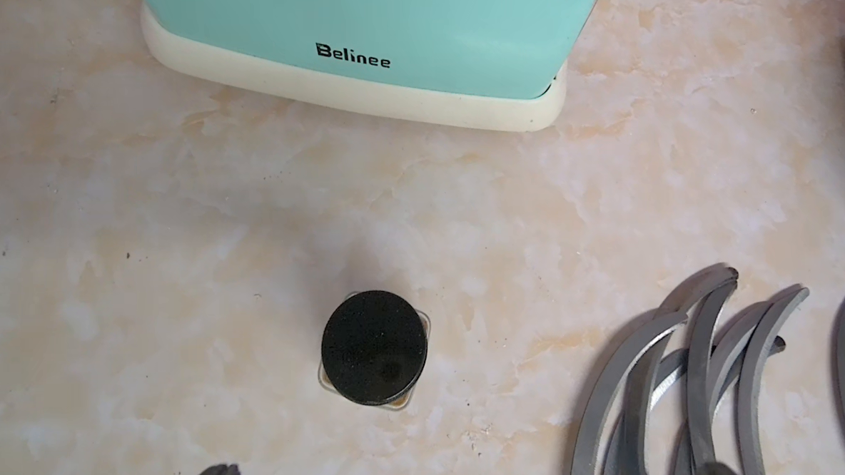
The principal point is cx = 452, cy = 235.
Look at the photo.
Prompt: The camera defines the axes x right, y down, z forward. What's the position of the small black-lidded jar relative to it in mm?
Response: (-35, 47, 190)

